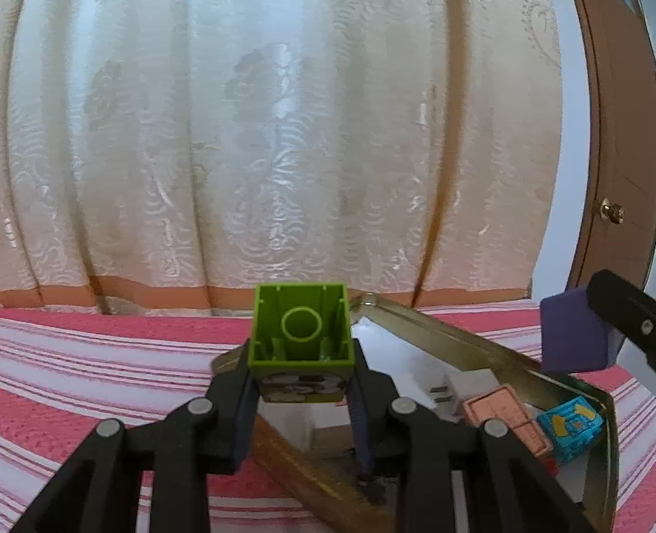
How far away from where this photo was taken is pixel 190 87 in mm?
262

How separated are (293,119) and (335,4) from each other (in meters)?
0.19

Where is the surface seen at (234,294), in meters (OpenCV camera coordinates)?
(-0.112, 0.034, 0.358)

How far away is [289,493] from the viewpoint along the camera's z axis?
155 millimetres

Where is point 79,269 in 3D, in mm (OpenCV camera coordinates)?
(-295, 3, 283)

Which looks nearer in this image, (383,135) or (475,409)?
(475,409)

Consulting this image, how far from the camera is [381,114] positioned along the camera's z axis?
318 millimetres

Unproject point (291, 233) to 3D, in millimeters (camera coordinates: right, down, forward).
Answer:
(-40, -36, 335)

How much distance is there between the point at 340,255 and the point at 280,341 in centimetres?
27.4

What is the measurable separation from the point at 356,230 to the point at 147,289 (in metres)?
0.26

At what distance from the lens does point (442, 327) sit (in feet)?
0.94

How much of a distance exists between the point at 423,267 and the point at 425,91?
8.71 inches

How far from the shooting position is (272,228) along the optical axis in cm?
32.9

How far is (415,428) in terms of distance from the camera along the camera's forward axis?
0.07m

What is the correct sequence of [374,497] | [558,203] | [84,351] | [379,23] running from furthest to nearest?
1. [558,203]
2. [379,23]
3. [84,351]
4. [374,497]

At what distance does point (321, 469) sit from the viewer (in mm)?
127

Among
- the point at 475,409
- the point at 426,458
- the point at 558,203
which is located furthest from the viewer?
the point at 558,203

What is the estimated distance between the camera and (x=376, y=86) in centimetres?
30.7

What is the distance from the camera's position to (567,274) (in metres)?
0.60

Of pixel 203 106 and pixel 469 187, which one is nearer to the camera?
pixel 203 106

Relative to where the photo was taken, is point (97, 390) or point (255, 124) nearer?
point (97, 390)

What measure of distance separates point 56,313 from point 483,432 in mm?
448

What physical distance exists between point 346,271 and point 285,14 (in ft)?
1.02
